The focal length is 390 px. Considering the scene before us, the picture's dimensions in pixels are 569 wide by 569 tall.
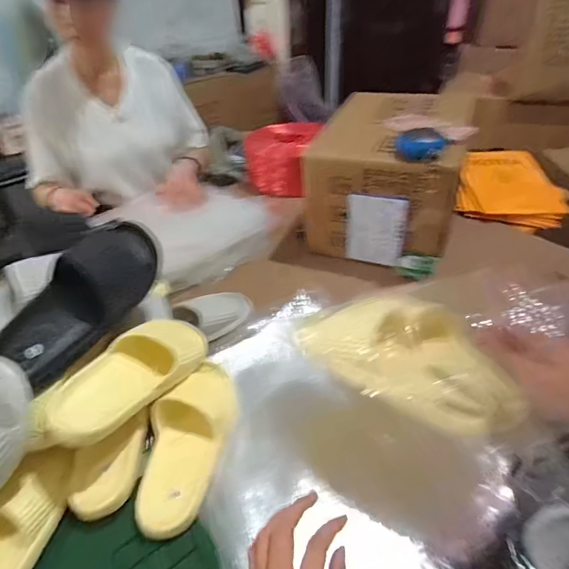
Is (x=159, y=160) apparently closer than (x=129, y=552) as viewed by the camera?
No

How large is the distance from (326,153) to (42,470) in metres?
0.653

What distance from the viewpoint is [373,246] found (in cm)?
78.4

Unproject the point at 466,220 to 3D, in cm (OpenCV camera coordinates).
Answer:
(43.2, -15.1, 93.5)

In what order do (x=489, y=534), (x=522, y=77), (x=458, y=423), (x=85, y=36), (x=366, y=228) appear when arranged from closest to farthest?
(x=458, y=423)
(x=489, y=534)
(x=366, y=228)
(x=85, y=36)
(x=522, y=77)

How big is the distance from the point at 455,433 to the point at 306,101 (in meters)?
2.447

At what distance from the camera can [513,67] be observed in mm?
1447

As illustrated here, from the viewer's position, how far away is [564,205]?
2.981ft

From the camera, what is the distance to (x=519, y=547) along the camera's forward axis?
0.531 meters

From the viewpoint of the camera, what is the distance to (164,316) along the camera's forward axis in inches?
27.35

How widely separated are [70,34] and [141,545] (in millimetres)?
989

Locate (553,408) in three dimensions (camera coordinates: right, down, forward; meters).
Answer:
(0.246, 0.114, 0.359)

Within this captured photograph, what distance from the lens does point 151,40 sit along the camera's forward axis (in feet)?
6.942

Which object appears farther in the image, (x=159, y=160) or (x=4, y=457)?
(x=159, y=160)

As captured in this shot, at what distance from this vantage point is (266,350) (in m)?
0.673

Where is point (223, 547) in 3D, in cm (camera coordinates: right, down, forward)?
(-7.1, 30.4, 44.6)

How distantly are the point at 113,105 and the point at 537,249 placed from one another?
1024 mm

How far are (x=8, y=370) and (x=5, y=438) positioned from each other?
2.83 inches

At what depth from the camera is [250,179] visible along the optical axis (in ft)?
3.675

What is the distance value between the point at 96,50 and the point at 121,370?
2.538 feet

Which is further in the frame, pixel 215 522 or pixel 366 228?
pixel 366 228

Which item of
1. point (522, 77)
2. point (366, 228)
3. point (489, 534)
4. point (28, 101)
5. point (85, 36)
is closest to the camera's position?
point (489, 534)

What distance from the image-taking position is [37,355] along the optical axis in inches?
19.00
